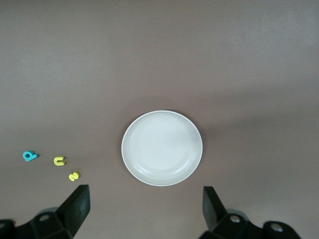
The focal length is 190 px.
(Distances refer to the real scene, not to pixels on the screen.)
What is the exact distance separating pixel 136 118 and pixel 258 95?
303 mm

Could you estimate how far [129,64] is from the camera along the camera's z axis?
17.47 inches

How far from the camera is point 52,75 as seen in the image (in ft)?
1.460

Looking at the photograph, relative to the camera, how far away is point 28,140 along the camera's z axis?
48.0cm

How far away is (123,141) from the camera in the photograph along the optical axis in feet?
1.518

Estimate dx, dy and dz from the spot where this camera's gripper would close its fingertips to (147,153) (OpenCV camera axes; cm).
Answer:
(-2.3, 2.4, 32.7)

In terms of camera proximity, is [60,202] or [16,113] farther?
[60,202]

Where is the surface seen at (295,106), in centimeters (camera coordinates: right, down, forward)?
(33.7, -3.5, 47.7)

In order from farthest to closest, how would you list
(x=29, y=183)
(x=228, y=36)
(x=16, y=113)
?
1. (x=29, y=183)
2. (x=16, y=113)
3. (x=228, y=36)

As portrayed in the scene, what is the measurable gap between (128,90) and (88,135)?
0.152 metres

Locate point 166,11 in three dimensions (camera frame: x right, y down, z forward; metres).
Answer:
(0.012, -0.239, 0.419)

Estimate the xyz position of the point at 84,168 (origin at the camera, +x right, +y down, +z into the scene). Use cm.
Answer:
(-19.9, 12.6, 50.2)

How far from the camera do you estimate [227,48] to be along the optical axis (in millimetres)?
441

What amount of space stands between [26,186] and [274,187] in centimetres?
67.1

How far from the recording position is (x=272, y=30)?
1.424 feet

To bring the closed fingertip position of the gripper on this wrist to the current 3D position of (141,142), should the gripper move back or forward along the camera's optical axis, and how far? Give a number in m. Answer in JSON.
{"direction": "forward", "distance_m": 0.320}

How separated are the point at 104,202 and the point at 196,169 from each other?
266 millimetres

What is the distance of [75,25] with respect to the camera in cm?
42.1

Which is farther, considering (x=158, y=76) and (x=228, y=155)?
(x=228, y=155)

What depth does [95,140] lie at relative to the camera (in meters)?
0.485

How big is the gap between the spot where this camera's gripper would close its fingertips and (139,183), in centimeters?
37.3

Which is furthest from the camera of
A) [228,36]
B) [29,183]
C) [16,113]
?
[29,183]

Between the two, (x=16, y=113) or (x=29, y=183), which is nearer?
(x=16, y=113)

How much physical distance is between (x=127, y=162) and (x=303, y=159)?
1.526 feet

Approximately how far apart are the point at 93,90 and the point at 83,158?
176mm

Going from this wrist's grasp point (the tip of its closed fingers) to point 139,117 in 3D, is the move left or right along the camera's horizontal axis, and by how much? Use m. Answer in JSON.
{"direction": "left", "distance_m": 0.038}

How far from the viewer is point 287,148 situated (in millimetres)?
502
